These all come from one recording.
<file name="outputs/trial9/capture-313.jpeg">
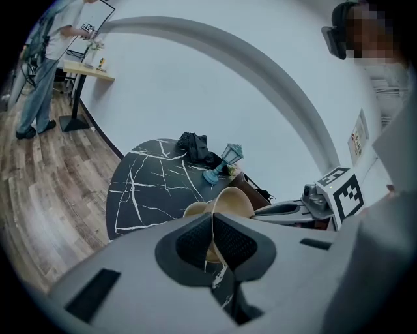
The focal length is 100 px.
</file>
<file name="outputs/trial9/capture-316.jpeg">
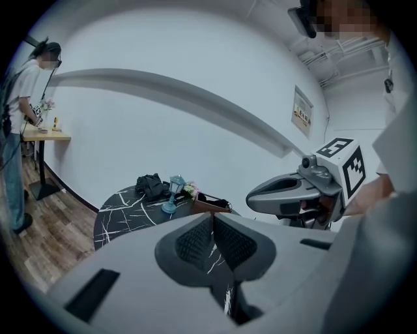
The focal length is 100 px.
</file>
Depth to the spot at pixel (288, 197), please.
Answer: around 105 mm
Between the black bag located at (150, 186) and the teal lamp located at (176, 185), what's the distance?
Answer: around 170 mm
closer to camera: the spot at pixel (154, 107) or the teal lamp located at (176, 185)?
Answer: the teal lamp located at (176, 185)
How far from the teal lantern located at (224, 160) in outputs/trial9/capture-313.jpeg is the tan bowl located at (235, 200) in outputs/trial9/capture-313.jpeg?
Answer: around 217 mm
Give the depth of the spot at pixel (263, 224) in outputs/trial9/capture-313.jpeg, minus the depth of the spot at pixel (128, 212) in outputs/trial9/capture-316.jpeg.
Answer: -233 mm
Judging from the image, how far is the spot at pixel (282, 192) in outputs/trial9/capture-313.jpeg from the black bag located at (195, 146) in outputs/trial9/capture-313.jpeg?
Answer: around 908 mm
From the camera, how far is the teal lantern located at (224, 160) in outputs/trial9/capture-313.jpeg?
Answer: around 370 mm
